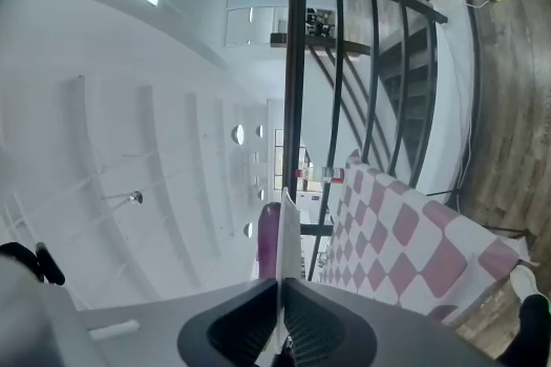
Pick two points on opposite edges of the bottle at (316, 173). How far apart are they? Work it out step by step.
Actual size ≈ 19.6 cm
Opposite edges: (296, 172), (343, 176)
Size in the image = sqrt((343 - 296)^2 + (176 - 172)^2) = 47 px
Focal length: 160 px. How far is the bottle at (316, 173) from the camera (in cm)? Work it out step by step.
Depth = focal length * actual size / size in the image = 160 * 19.6 / 47 = 66.7 cm
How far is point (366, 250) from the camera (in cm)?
49.1
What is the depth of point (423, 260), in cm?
24.6
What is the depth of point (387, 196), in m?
0.389
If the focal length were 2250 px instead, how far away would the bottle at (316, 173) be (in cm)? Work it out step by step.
Depth = focal length * actual size / size in the image = 2250 * 19.6 / 47 = 938.3 cm
